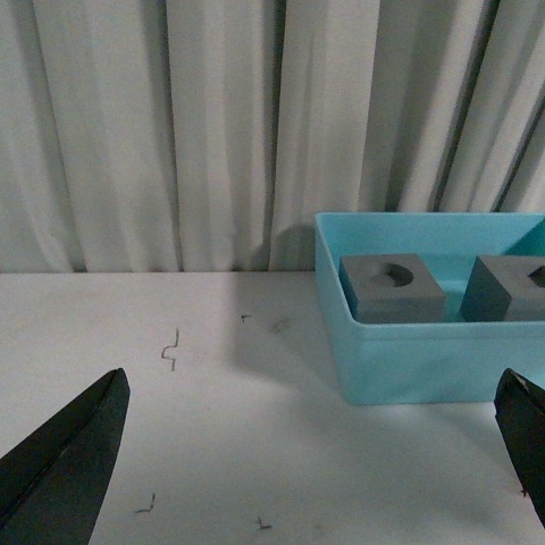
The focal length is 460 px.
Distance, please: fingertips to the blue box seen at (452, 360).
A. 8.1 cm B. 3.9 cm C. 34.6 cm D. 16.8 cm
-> C. 34.6 cm
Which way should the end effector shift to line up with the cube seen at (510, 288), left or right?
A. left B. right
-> B. right
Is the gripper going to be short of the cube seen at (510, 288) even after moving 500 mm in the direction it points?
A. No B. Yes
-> A. No
